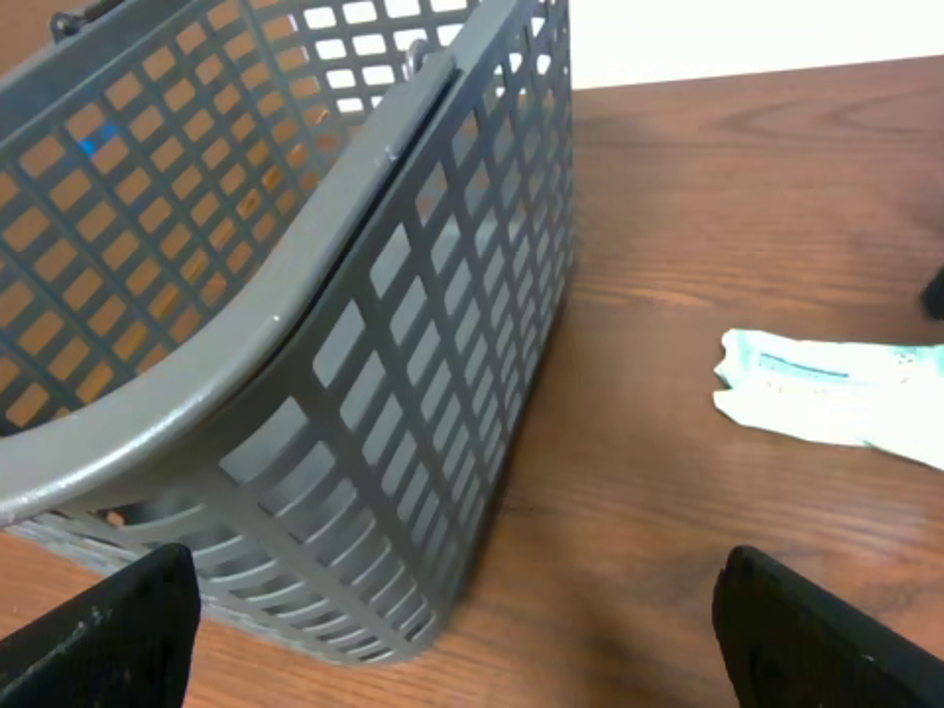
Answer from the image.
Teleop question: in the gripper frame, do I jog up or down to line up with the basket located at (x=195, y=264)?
down

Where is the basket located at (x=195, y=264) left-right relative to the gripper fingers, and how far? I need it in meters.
left by 0.186 meters

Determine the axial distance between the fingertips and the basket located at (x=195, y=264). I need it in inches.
about 14.7 inches

